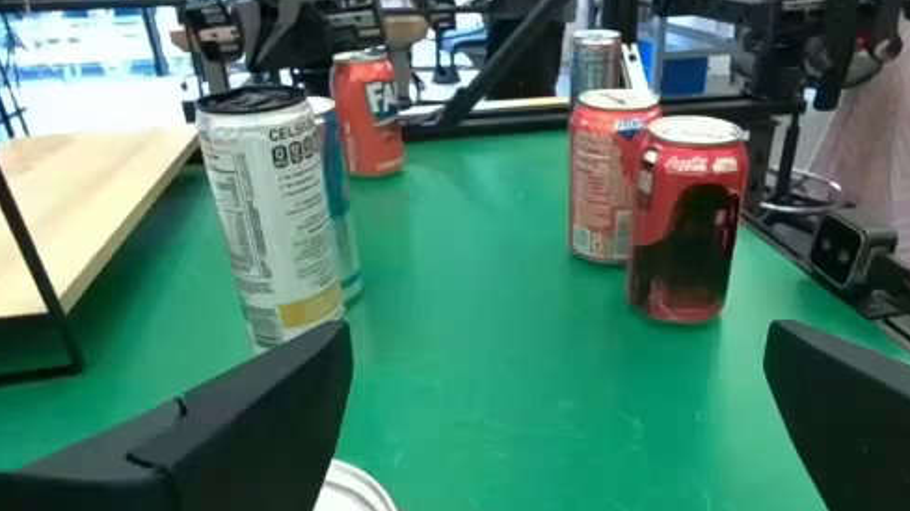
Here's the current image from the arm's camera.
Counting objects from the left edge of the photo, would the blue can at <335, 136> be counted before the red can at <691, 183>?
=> yes
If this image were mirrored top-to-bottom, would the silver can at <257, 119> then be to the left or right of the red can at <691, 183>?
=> left
